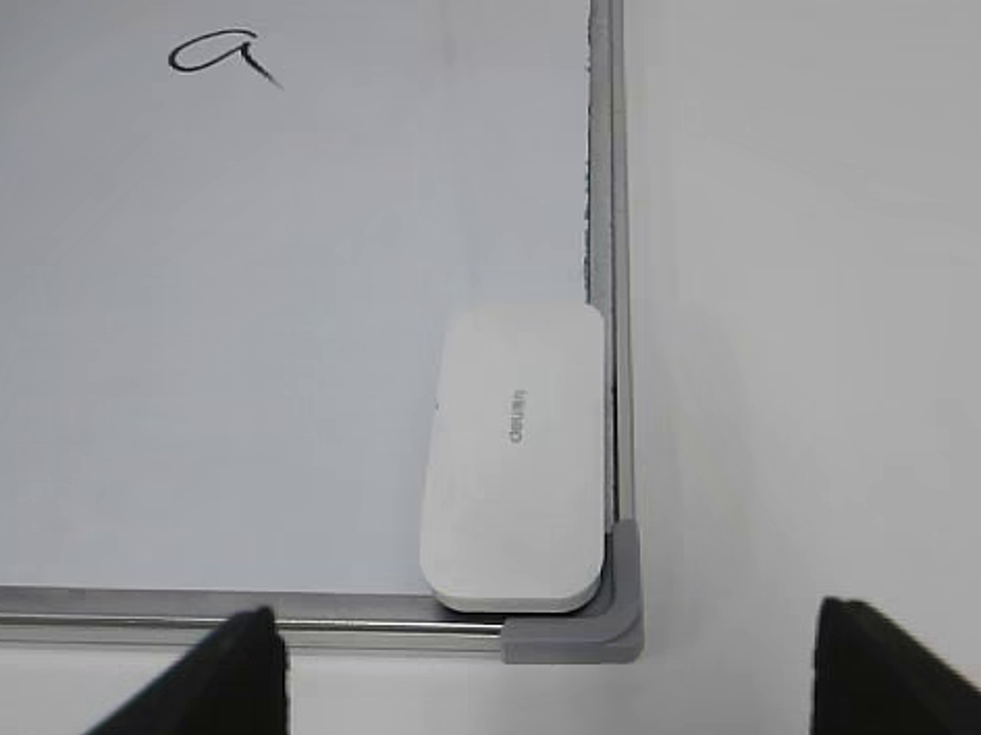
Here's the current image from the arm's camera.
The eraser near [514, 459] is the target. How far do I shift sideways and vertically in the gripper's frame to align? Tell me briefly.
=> Move the gripper 0.007 meters left and 0.083 meters down.
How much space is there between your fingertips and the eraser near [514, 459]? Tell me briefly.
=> 0.258 meters in a straight line.
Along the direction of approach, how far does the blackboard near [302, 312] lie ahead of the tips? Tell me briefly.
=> About 0.329 meters.
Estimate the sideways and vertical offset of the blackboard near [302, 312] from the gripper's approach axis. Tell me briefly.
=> Move 0.098 meters left and 0.050 meters down.
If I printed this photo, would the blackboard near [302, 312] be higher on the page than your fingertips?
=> Yes.
